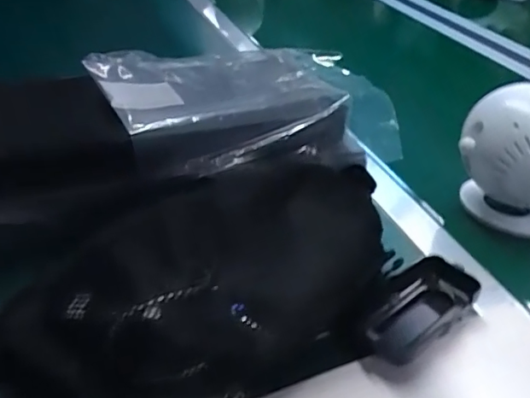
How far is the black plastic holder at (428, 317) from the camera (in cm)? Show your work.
Edge pixels: (368, 347), (463, 270)
Physical span: about 9.1 cm
Apparent span = sqrt((463 - 368)^2 + (347 - 270)^2) = 122 px
Focal length: about 550 px
Depth = focal length * physical span / apparent span = 550 * 9.1 / 122 = 41.0 cm
